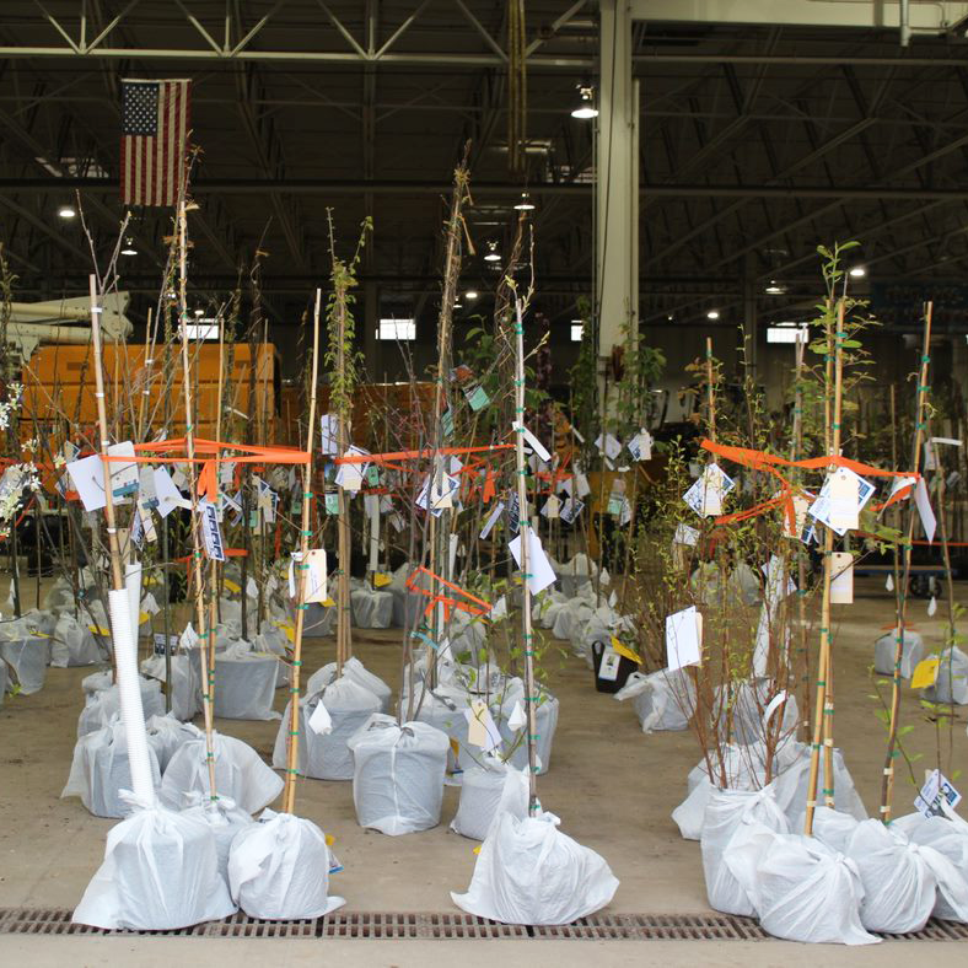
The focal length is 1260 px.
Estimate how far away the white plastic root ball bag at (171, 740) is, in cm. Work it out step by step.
Opposite edges: (158, 770), (199, 729)
Actual size ~ 18.7 cm
Apparent size = sqrt((199 - 158)**2 + (770 - 729)**2) = 58 px
Distance from the camera = focal length * actual size / apparent size = 1260 * 18.7 / 58 = 406.2 cm
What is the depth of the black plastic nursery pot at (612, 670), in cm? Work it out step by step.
Opposite edges: (606, 642), (606, 693)
Actual size ~ 25.3 cm
Apparent size = 693 - 642 = 51 px
Distance from the camera = focal length * actual size / apparent size = 1260 * 25.3 / 51 = 625.1 cm
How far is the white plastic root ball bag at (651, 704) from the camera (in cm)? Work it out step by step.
Opposite edges: (614, 698), (695, 698)
Actual size ~ 34.8 cm
Apparent size = 695 - 614 = 81 px
Distance from the camera = focal length * actual size / apparent size = 1260 * 34.8 / 81 = 541.3 cm
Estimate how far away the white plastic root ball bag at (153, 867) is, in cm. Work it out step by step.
Opposite edges: (73, 910), (235, 908)
Actual size ~ 38.7 cm
Apparent size = sqrt((235 - 73)**2 + (910 - 908)**2) = 162 px
Distance from the camera = focal length * actual size / apparent size = 1260 * 38.7 / 162 = 301.0 cm
